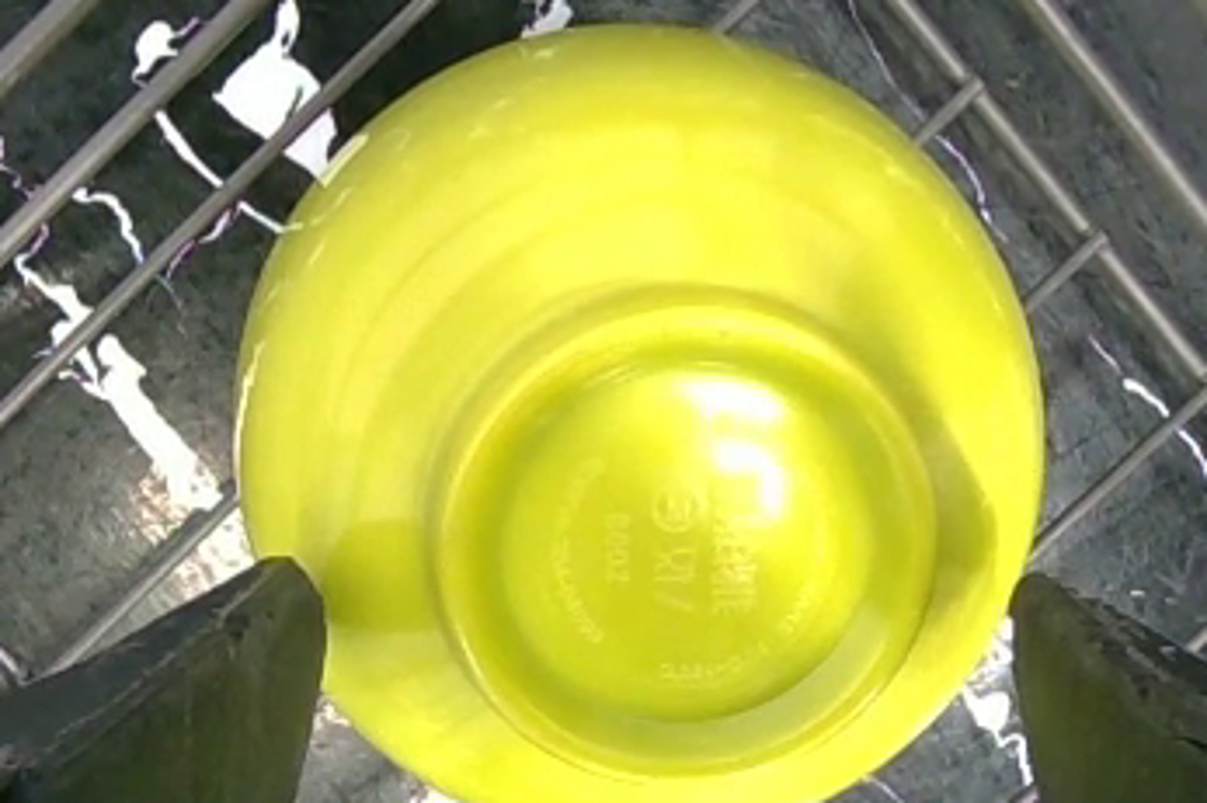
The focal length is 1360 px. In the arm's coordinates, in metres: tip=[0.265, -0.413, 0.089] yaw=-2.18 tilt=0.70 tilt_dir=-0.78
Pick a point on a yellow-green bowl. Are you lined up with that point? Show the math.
Yellow-green bowl: at (641, 384)
Going straight down, the gripper lands at: (672, 598)
Gap right in the image: about -0.004 m
Gap up in the image: about 0.025 m
Image right, in the arm's axes = (cos(yaw), sin(yaw)) = (cos(-2.18), sin(-2.18)) = (-0.572, -0.820)
Image up, in the arm's axes = (-sin(yaw), cos(yaw)) = (0.820, -0.572)
Move = gap right * image right + gap up * image up = -0.004 * (-0.572, -0.820) + 0.025 * (0.820, -0.572) = (0.023, -0.011) m
Goal = tip + move = (0.265, -0.413) + (0.023, -0.011) = (0.288, -0.424) m
Distance to move = sqrt(0.023^2 + (-0.011)^2) = 0.025 m
Lined up (within 0.02 m)? 0.025 >= 0.02, so no
